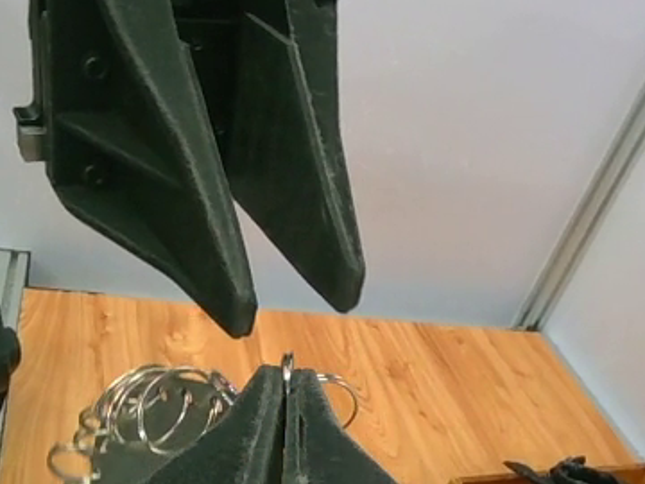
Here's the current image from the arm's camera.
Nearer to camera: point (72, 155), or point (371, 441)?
Point (72, 155) is the nearer one.

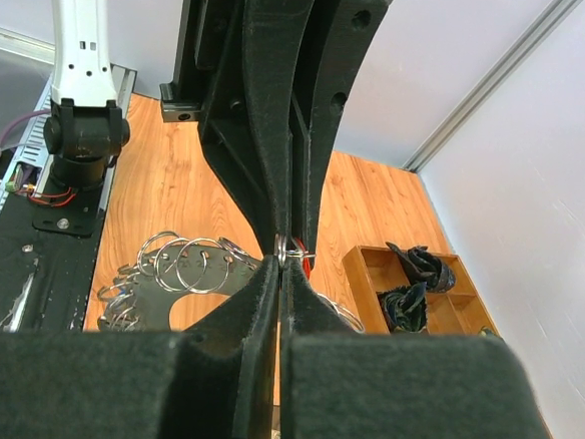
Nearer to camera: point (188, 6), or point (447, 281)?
Point (188, 6) is the nearer one.

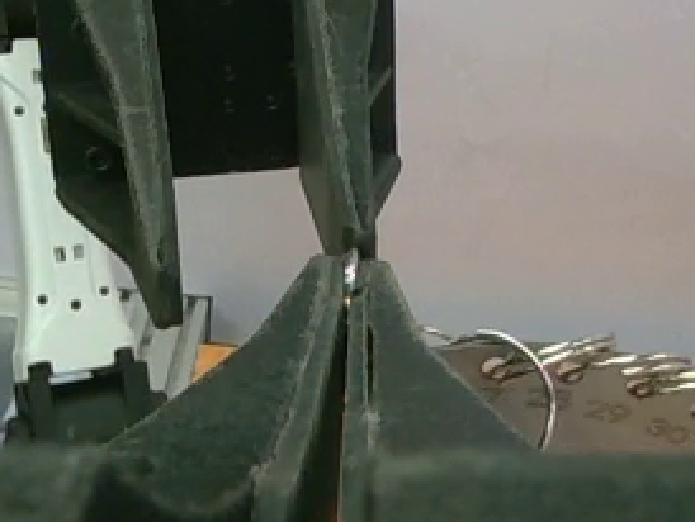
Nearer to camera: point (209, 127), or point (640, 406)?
Point (209, 127) is the nearer one.

